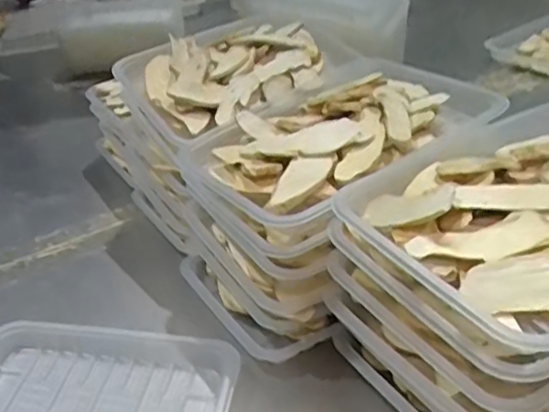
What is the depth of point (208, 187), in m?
0.389
